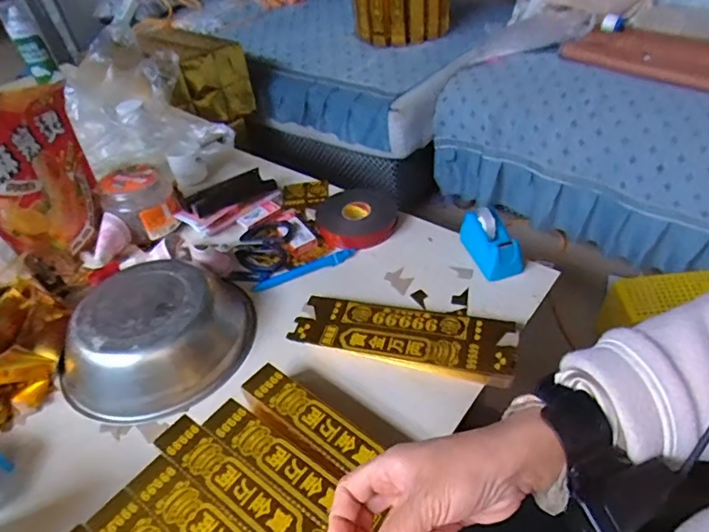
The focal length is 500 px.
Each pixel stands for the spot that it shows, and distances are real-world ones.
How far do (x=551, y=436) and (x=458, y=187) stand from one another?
49.09 inches

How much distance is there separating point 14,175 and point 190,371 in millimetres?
370

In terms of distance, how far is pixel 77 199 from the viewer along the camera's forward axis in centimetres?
81.2

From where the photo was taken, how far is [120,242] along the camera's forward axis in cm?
80.9

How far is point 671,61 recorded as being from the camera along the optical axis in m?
1.26

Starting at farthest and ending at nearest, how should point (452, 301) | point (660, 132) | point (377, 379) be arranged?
1. point (660, 132)
2. point (452, 301)
3. point (377, 379)

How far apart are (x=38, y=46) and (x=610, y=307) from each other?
1467mm

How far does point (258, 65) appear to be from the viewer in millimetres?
1534

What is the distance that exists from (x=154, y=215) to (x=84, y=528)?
48.1 cm

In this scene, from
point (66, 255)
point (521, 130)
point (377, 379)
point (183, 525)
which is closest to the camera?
point (183, 525)

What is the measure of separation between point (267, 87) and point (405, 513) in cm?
143.7

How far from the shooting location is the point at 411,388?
0.61 metres

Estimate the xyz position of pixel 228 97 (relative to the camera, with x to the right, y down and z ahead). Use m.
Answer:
(-0.364, -0.490, 1.488)

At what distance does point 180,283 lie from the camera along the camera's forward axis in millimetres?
672

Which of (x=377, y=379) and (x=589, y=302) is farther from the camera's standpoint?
(x=589, y=302)

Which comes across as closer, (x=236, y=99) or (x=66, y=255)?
(x=66, y=255)

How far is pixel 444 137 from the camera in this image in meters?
1.43

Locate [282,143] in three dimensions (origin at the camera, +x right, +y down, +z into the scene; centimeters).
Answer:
(-22.8, -39.3, 163.1)

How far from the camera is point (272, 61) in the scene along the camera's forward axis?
159.1 centimetres

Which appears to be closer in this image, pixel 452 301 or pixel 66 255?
pixel 452 301

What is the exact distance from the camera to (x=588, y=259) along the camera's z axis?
56.03 inches

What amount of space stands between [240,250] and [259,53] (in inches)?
41.22

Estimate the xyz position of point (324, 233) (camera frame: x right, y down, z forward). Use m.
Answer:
(-0.047, -0.052, 0.807)
